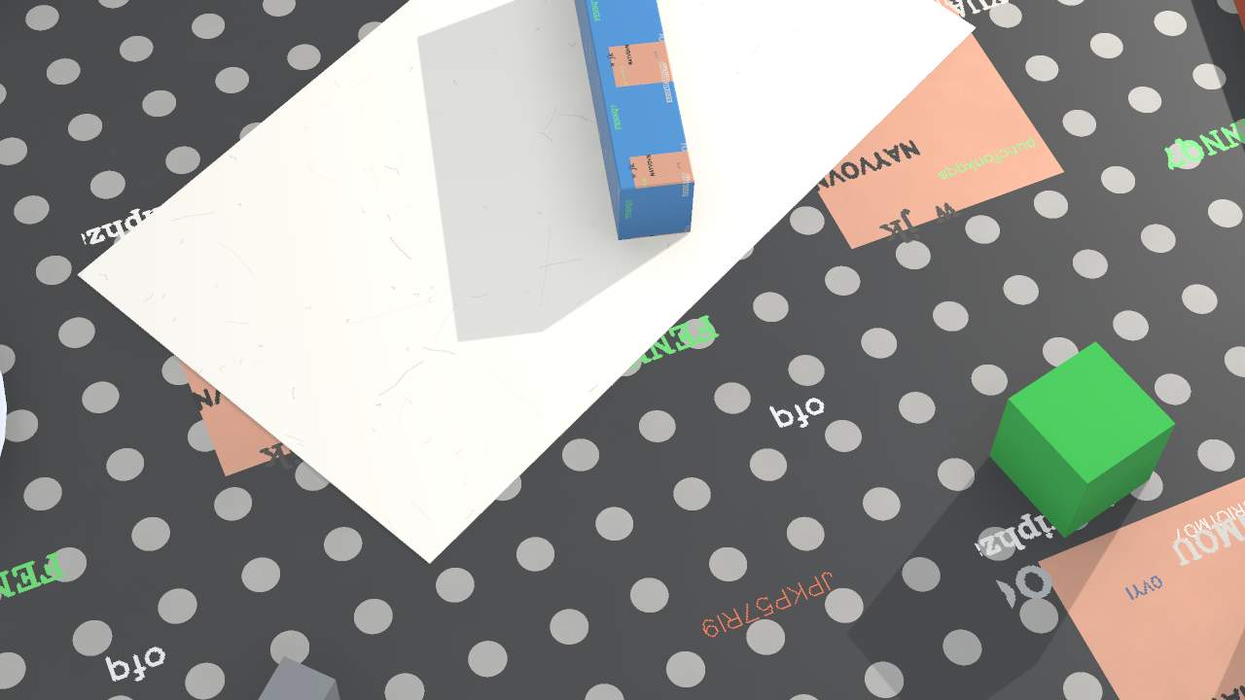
measured depth of the cube at pixel (1081,438) = 40.7 inches
the surface at (3,196) observed depth = 45.7 inches
the surface at (1223,48) distance from viewpoint = 48.4 inches
depth to the surface at (907,97) = 47.5 inches
